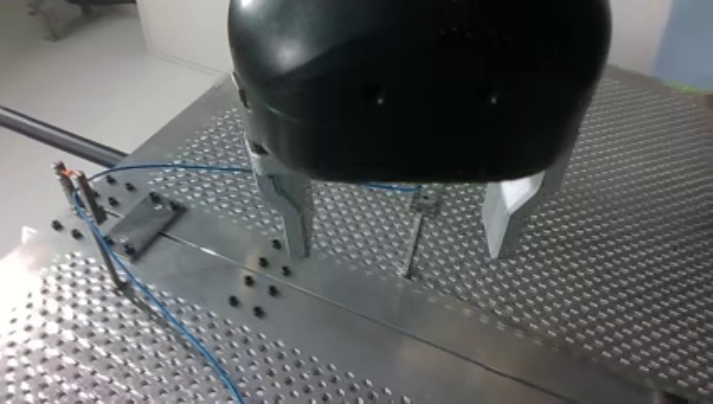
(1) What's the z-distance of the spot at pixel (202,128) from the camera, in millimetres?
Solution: 754
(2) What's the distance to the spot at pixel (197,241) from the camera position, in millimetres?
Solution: 610
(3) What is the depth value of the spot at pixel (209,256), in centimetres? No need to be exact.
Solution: 60
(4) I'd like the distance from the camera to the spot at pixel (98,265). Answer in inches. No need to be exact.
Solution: 23
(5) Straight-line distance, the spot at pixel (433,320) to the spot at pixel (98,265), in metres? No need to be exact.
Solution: 0.38
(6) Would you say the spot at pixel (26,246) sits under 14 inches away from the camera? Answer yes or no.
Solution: no
